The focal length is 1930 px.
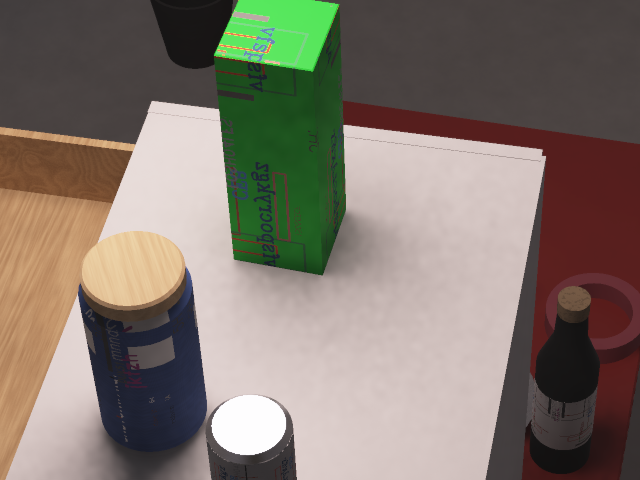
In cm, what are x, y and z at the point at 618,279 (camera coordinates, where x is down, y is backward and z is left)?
(4.2, -204.8, -31.6)

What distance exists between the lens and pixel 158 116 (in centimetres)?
154.5

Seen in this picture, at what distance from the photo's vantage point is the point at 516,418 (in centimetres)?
158.2

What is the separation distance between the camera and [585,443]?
1.888 meters

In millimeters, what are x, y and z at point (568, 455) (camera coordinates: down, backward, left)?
(210, -1888, -243)

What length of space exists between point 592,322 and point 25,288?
717 mm

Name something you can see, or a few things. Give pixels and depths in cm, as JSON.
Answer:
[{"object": "jar", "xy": [143, 340], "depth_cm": 122.8}, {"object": "box", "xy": [283, 131], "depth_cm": 132.3}]

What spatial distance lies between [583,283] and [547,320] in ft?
0.208

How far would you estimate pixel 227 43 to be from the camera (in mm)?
1294

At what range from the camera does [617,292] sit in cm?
204.2

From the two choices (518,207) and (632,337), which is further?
(632,337)

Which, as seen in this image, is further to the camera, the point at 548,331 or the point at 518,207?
the point at 548,331

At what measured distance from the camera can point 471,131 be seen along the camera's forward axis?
2.240m

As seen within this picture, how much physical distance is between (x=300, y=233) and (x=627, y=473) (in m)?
1.376

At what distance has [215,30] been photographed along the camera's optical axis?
197.8 cm

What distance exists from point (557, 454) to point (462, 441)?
589mm

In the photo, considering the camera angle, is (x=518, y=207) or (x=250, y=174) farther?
(x=518, y=207)

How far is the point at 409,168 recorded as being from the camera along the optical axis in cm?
149.7
